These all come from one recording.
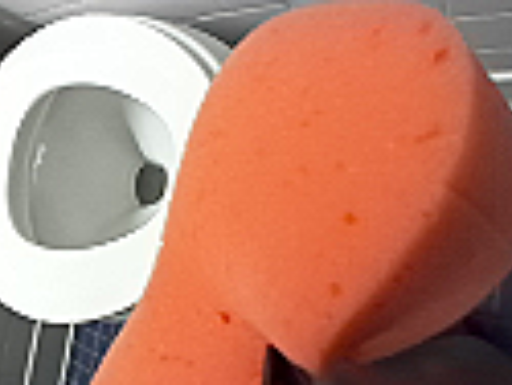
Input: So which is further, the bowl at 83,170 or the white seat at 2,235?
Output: the bowl
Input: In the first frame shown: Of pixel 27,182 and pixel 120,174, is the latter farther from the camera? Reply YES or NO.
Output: YES
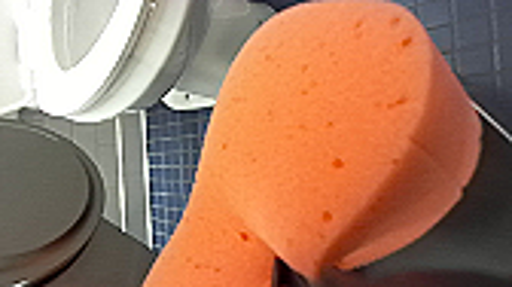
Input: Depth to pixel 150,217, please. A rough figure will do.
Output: 105 centimeters
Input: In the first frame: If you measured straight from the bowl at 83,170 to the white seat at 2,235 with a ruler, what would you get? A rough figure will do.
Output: 18 centimeters
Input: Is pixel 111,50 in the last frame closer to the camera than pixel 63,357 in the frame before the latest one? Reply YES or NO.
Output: YES
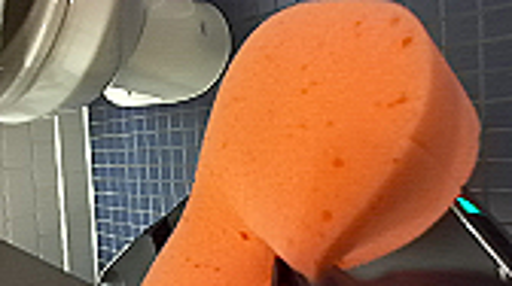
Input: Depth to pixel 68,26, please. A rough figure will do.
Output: 33 centimeters
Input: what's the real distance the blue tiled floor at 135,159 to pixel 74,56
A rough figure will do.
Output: 56 centimeters
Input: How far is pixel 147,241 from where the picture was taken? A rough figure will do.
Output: 49 centimeters
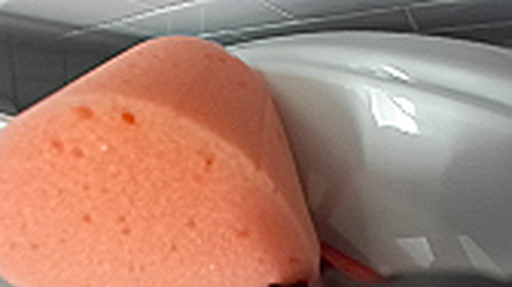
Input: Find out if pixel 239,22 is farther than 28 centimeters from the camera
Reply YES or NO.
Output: NO
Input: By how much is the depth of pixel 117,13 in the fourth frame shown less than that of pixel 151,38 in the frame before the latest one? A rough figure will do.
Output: 29 centimeters
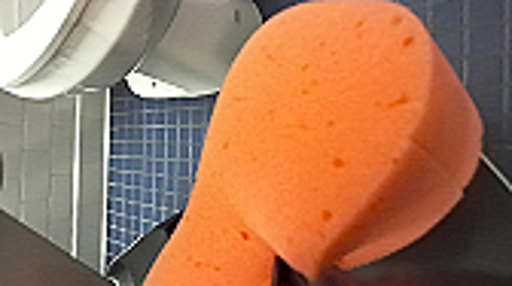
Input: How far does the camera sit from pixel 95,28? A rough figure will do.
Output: 33 centimeters
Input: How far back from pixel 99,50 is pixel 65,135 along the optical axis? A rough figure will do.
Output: 51 centimeters
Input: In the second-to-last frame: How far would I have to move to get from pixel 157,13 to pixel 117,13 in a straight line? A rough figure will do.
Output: 4 centimeters
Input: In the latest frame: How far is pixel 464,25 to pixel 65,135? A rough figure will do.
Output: 107 centimeters
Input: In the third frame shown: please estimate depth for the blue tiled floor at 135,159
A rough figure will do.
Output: 87 centimeters
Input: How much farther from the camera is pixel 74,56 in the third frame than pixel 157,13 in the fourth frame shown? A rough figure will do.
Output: 13 centimeters
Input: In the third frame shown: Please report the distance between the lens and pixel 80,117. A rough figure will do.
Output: 96 centimeters
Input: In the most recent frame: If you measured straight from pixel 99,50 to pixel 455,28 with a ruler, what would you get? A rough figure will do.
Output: 57 centimeters
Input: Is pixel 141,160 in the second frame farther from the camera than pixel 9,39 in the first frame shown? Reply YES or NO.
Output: YES
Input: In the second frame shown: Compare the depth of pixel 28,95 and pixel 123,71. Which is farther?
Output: pixel 28,95
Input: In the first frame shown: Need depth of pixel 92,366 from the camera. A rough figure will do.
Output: 92 centimeters
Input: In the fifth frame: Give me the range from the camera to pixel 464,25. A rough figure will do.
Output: 45 centimeters
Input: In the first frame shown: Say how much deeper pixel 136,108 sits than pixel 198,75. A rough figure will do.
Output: 23 centimeters
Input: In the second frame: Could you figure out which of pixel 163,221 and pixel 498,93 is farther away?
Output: pixel 163,221
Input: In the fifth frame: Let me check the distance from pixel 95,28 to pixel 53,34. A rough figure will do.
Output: 5 centimeters
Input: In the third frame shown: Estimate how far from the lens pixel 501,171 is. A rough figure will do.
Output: 45 centimeters
